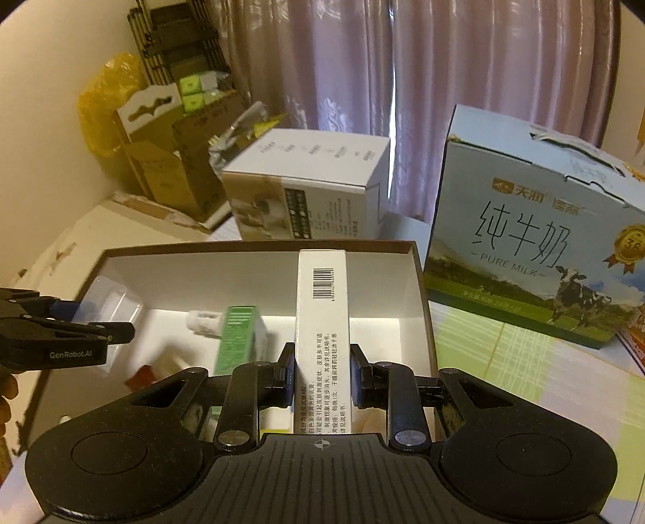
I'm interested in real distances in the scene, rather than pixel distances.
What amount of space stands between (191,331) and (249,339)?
0.123 metres

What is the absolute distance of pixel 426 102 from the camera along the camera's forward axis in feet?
3.334

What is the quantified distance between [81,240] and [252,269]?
126.8cm

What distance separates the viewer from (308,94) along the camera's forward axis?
1265mm

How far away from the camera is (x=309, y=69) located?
1.159m

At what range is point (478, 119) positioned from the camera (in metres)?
0.231

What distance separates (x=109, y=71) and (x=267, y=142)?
123.0cm

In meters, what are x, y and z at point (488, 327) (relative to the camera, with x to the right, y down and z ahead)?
(0.198, 0.056, 0.315)

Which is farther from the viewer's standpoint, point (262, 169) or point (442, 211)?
point (262, 169)

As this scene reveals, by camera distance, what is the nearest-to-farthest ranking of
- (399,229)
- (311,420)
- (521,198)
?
(311,420) < (521,198) < (399,229)

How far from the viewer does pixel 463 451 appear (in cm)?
5.0

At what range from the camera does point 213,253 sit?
0.279 metres

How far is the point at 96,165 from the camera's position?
44.56 inches

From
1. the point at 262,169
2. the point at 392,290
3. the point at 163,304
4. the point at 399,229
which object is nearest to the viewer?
the point at 392,290

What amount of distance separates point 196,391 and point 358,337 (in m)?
0.259

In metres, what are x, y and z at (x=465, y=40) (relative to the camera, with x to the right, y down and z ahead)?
(0.519, -0.862, 0.735)

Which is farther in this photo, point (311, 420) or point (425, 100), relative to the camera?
point (425, 100)

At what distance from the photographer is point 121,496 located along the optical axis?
3.3 cm

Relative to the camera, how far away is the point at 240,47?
4.033ft

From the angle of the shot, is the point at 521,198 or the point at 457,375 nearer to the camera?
the point at 457,375

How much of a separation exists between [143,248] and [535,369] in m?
0.459

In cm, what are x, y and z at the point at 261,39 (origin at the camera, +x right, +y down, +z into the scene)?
(-30.3, -119.4, 112.8)

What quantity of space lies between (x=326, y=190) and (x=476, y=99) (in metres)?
1.033
